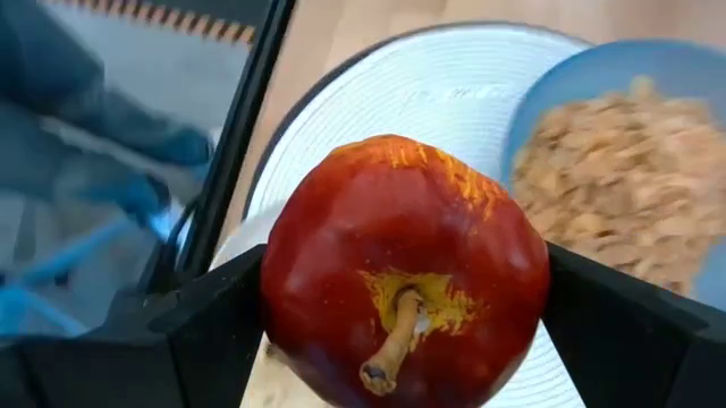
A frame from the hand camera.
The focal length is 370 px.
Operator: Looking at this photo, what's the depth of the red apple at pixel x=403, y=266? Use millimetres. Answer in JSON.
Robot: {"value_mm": 75}
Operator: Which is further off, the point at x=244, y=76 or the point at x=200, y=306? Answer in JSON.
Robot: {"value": "point at x=244, y=76"}
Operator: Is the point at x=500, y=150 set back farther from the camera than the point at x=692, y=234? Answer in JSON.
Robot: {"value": true}
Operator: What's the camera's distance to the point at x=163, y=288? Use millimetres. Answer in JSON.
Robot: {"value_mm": 286}
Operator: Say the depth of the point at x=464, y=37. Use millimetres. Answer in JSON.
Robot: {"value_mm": 320}
